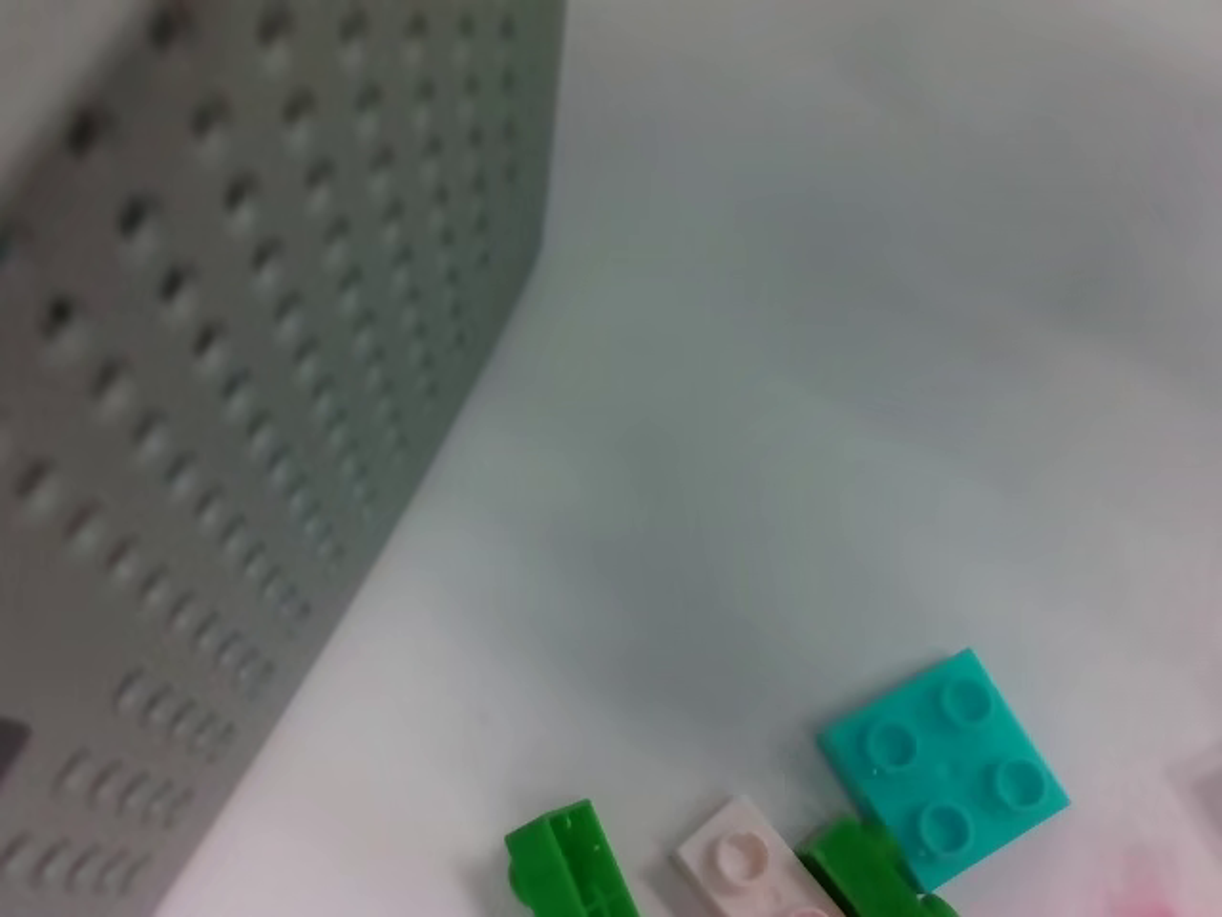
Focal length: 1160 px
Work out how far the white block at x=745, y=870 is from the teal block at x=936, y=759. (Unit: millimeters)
38 mm.

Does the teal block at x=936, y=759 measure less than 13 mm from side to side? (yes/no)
No.

